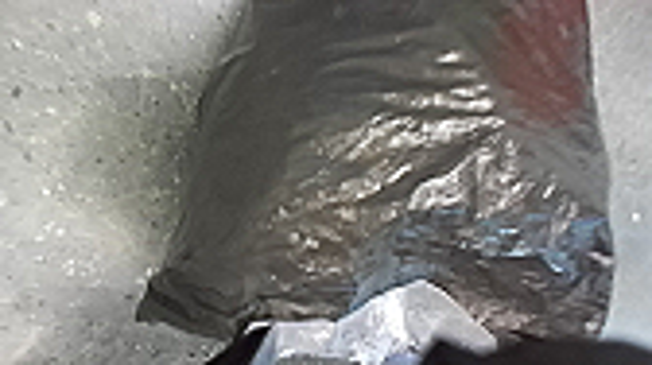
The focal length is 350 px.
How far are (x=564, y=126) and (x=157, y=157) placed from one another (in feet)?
0.902

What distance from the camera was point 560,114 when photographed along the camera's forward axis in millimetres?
166

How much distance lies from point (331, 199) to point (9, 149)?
0.252 metres

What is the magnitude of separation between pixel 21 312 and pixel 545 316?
13.85 inches

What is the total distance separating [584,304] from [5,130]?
365mm

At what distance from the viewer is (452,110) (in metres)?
0.134

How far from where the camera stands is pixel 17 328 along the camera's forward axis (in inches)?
10.42

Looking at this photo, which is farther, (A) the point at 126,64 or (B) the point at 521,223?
(A) the point at 126,64

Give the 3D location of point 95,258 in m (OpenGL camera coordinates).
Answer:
(-0.183, -0.060, -0.280)

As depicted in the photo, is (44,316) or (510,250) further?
(44,316)

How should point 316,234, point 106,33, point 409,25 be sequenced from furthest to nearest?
point 106,33, point 409,25, point 316,234

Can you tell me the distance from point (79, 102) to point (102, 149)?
0.036 meters

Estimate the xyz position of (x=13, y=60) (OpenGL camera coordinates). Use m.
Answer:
(-0.206, 0.081, -0.232)

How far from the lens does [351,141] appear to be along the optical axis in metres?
0.124

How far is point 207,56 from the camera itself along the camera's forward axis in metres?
0.286

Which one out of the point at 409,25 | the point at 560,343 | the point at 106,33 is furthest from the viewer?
the point at 106,33

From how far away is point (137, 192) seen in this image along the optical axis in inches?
11.10

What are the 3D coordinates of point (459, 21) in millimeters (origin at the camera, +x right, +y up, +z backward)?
(55, 66, -144)

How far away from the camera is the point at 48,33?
9.36 inches

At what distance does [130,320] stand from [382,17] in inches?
12.13

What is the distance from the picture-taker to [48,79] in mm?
242

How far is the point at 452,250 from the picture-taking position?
0.152 metres

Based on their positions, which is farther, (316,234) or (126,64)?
(126,64)
